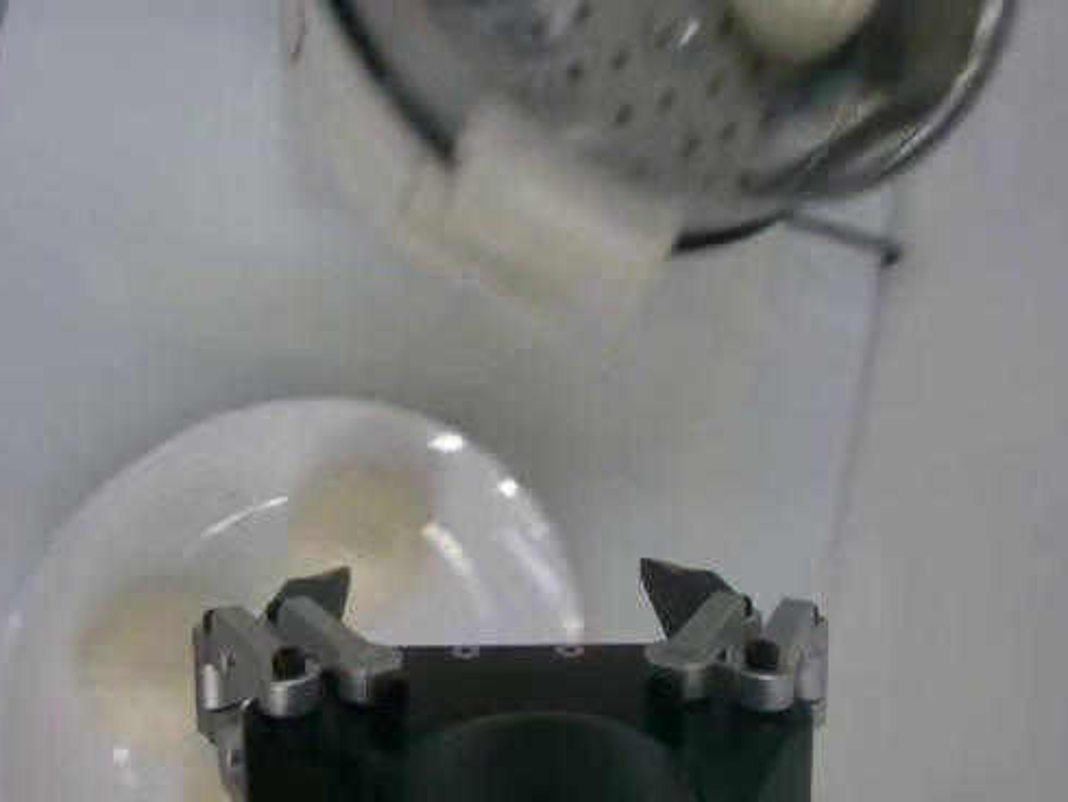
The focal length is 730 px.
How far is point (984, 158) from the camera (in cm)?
48.4
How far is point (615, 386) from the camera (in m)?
0.46
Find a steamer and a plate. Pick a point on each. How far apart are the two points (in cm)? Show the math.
Steamer: pixel (637, 110), depth ≈ 31.4 cm
Plate: pixel (73, 567), depth ≈ 34.6 cm
Gap in the image plane ≈ 33.5 cm
Depth gap = 34.6 - 31.4 = 3.2 cm
Total distance = √(gap in the image plane² + depth gap²) = √(33.5² + 3.2²) = 33.7 cm
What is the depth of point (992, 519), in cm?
42.2
